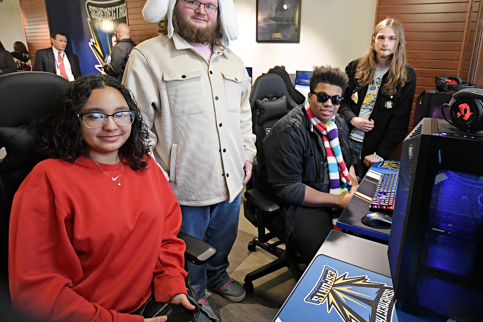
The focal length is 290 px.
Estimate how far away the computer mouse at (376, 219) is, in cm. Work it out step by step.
Edge pixels: (361, 219), (392, 219)
Actual size ≈ 12.7 cm
Size in the image = 392 - 361 = 31 px
Distance = focal length * actual size / size in the image = 290 * 12.7 / 31 = 118.8 cm
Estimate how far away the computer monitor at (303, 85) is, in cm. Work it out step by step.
Edge pixels: (309, 71), (305, 98)
Actual size ≈ 37.9 cm
Size in the image = sqrt((309 - 305)^2 + (98 - 71)^2) = 27 px
Distance = focal length * actual size / size in the image = 290 * 37.9 / 27 = 407.1 cm
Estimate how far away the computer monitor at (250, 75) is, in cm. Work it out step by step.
Edge pixels: (245, 66), (251, 89)
Actual size ≈ 37.3 cm
Size in the image = sqrt((251 - 245)^2 + (89 - 66)^2) = 24 px
Distance = focal length * actual size / size in the image = 290 * 37.3 / 24 = 450.7 cm
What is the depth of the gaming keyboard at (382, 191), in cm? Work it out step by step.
Edge pixels: (387, 173), (381, 210)
Actual size ≈ 18.3 cm
Size in the image = sqrt((387 - 381)^2 + (210 - 173)^2) = 37 px
Distance = focal length * actual size / size in the image = 290 * 18.3 / 37 = 143.4 cm
